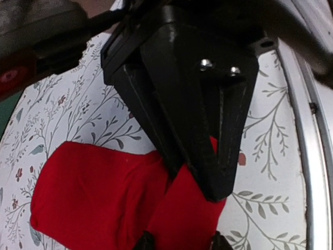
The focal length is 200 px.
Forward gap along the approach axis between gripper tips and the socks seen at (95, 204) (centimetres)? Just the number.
3.8
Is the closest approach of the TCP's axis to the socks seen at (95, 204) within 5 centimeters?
no
